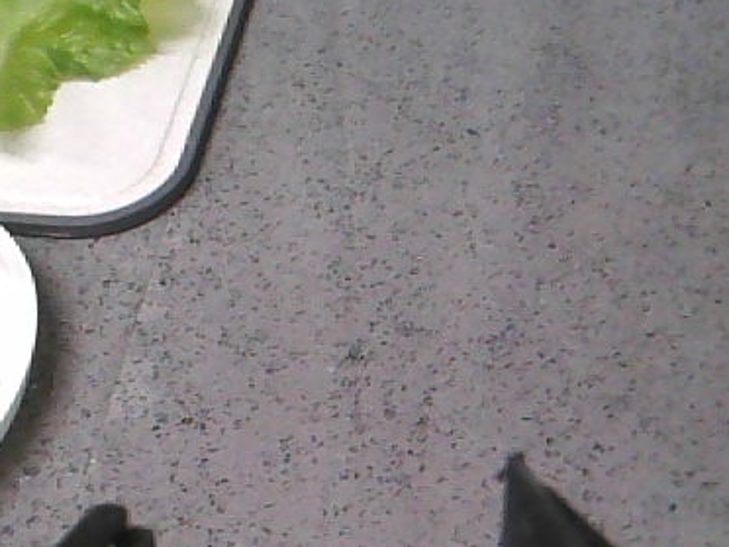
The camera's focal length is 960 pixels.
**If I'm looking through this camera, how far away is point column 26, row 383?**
The depth is 13 inches.

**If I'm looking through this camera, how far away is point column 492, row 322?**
The depth is 14 inches.

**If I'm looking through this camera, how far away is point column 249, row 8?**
The depth is 20 inches.

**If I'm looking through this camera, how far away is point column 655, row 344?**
The depth is 14 inches.

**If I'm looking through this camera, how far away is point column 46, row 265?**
The depth is 15 inches.

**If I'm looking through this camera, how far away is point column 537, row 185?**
The depth is 16 inches.

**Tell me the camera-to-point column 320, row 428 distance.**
Close to 13 inches.

